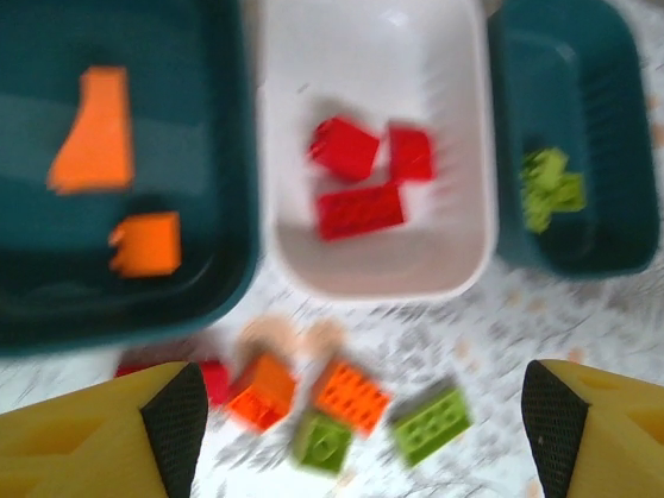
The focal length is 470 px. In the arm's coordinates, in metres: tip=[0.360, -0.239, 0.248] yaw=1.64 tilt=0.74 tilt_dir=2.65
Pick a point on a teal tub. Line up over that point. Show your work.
Teal tub: pixel (6, 285)
Where the gripper would land: (222, 326)
Error right in the image ≈ -0.108 m
Error up in the image ≈ 0.023 m
Image right, in the arm's axes = (cos(yaw), sin(yaw)) = (cos(1.64), sin(1.64)) = (-0.069, 0.998)
Image up, in the arm's axes = (-sin(yaw), cos(yaw)) = (-0.998, -0.069)
Move = error right × image right + error up × image up = -0.108 × (-0.069, 0.998) + 0.023 × (-0.998, -0.069) = (-0.016, -0.109) m
Target = tip + move = (0.360, -0.239) + (-0.016, -0.109) = (0.344, -0.348) m
Length of the move = √((-0.016)² + (-0.109)²) = 0.110 m
Lined up before the move (within 0.02 m)? 0.110 ≥ 0.02, so no
